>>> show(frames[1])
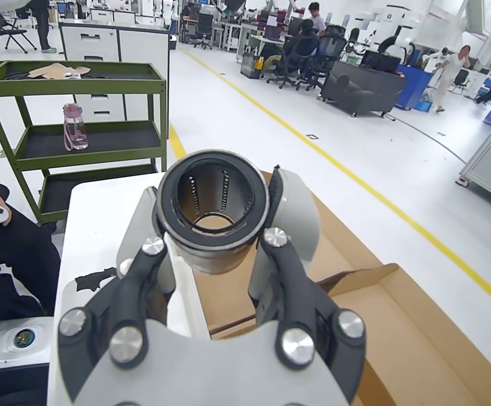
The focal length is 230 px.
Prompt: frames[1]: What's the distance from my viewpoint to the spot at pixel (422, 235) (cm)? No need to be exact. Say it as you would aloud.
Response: One hundred sixty-one centimetres

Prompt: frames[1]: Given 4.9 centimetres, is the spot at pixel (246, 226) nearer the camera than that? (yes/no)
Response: No

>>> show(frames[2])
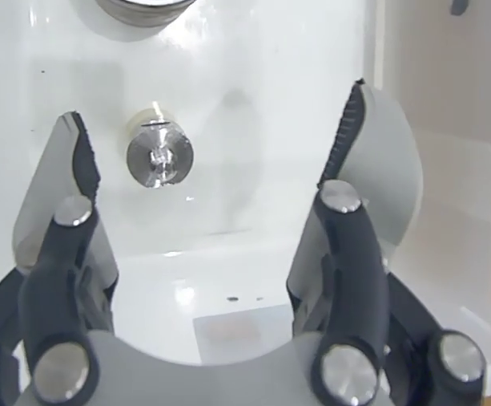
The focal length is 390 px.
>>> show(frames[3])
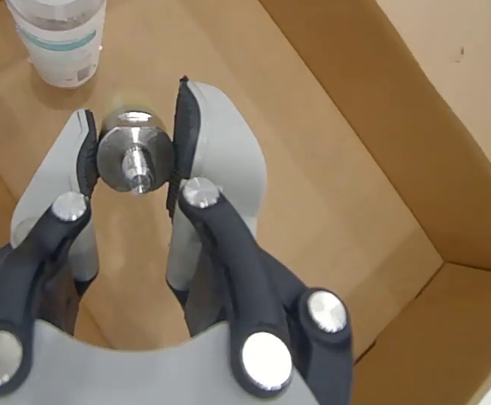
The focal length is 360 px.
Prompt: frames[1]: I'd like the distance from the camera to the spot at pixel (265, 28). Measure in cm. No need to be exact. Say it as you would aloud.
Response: Three hundred sixty-four centimetres

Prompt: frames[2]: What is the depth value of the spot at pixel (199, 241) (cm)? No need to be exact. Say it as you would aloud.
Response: Twenty-one centimetres

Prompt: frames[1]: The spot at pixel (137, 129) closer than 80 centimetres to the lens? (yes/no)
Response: No

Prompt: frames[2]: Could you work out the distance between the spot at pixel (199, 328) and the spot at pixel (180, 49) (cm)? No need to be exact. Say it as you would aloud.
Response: Twelve centimetres

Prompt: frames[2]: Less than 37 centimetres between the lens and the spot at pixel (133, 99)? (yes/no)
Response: Yes

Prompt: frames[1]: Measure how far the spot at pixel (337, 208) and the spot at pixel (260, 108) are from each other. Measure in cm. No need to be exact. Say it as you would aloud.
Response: One hundred eighty-six centimetres

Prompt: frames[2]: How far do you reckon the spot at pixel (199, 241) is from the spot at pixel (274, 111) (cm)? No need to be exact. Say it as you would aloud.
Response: Eight centimetres

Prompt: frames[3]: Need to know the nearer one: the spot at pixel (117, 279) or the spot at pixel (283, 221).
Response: The spot at pixel (117, 279)

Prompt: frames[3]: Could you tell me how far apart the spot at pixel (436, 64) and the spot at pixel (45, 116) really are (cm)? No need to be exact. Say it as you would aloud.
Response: Twenty-two centimetres

